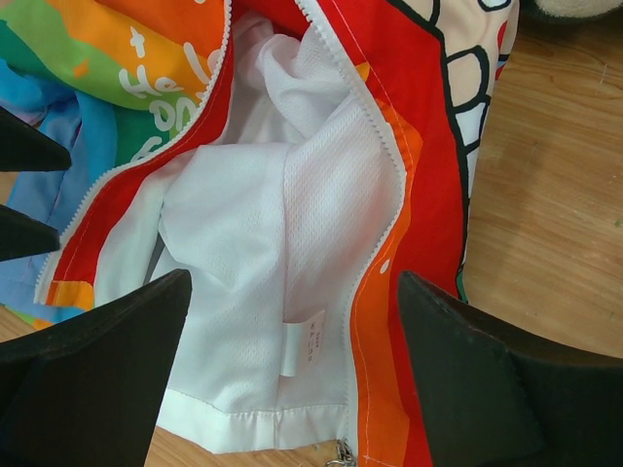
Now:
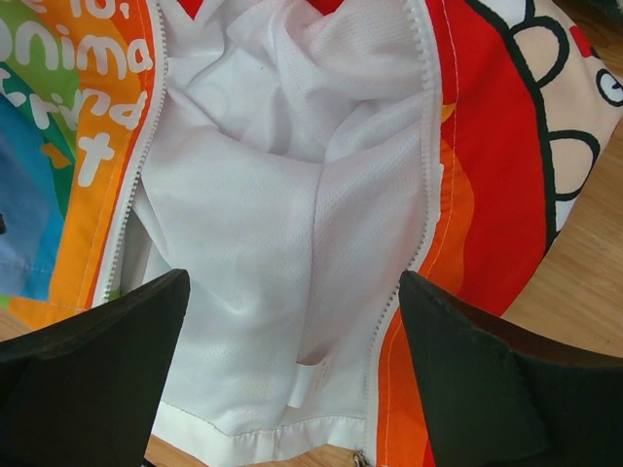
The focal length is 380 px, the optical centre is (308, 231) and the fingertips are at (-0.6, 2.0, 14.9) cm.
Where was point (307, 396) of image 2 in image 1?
[299, 364]
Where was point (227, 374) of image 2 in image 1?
[219, 342]
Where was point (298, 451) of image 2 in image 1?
[302, 441]
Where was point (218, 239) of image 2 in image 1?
[211, 222]
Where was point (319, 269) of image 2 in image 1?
[293, 226]
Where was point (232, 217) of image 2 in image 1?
[221, 200]
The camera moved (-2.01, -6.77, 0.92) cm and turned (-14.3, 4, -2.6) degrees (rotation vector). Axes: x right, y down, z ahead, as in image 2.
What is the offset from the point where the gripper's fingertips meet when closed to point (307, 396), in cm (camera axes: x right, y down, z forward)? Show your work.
Same point in image 1: (299, 364)
Lens distortion: small
Corrected for the turn = (299, 364) rotated by (14.3, -4, 2.6) degrees = (270, 263)
Disparity in y = 263 - 396 = -133 px
Pixels from centre = 263 - 231 = 32 px
Depth = (focal length × move down - pixels from centre × move ahead) / disparity = (380 × (-6.77) - 32 × 0.92) / (-133) = (-2572.6 - 29.44) / (-133) = -2602.04 / (-133) = 19.6 cm
Right of the camera = (x - centre x) × depth / focal length = (307 - 308) × 19.6 / 380 = -0.1 cm
Down from the camera = (y - centre y) × depth / focal length = (396 - 231) × 19.6 / 380 = 8.5 cm
From the fingertips = (right, down, depth) - fingertips = (-0.1, 8.5, 19.6) - (-0.6, 2.0, 14.9) = (0.5, 6.5, 4.7) cm
Between the fingers? no
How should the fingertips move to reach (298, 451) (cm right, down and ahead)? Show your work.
Same point in image 1: (302, 441)
Lens distortion: small
Corrected for the turn = (302, 441) rotated by (14.3, -4, 2.6) degrees = (270, 330)
Disparity in y = 330 - 451 = -121 px
Pixels from centre = 330 - 231 = 99 px
Depth = (focal length × move down - pixels from centre × move ahead) / disparity = (380 × (-6.77) - 99 × 0.92) / (-121) = (-2572.6 - 91.08) / (-121) = -2663.68 / (-121) = 22.0 cm
Right of the camera ≈ -0.6 cm
Down from the camera ≈ 12.9 cm
From the fingertips = (right, down, depth) - fingertips = (-0.6, 12.9, 22.0) - (-0.6, 2.0, 14.9) = (0.0, 10.9, 7.1) cm
Between the fingers? no
